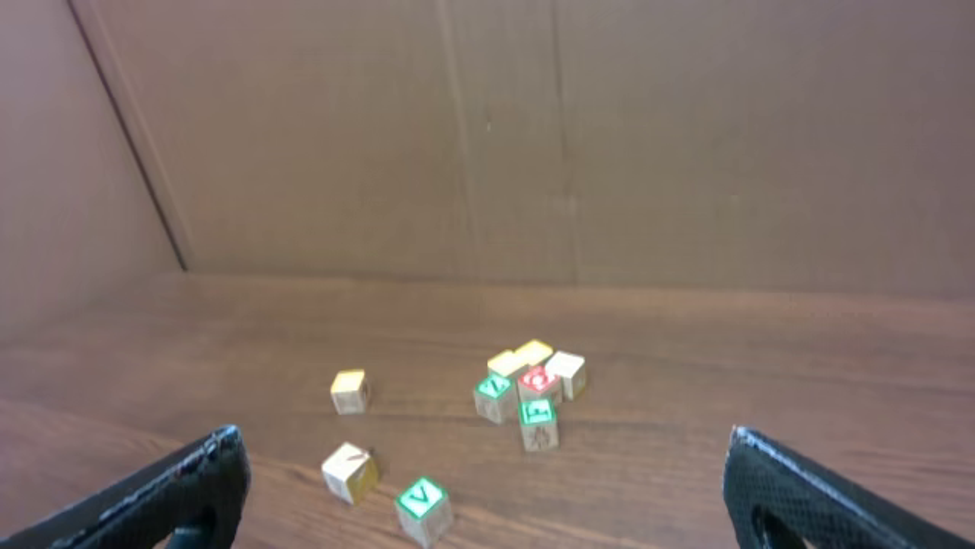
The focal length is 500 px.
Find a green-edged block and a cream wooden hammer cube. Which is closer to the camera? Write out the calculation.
Green-edged block: pixel (424, 494), depth ≈ 36.5 cm
Cream wooden hammer cube: pixel (351, 386), depth ≈ 50.6 cm
Depths: 36.5 < 50.6
Closer: green-edged block
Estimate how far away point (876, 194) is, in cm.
51.0
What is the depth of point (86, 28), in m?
0.854
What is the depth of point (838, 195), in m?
0.524
